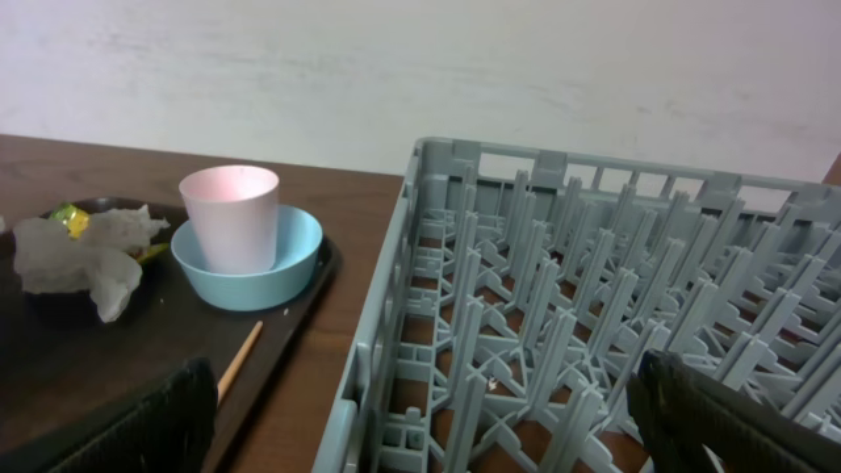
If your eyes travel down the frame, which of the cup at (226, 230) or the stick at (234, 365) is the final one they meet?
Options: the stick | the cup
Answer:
the stick
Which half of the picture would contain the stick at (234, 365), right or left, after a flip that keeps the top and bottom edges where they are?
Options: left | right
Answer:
right
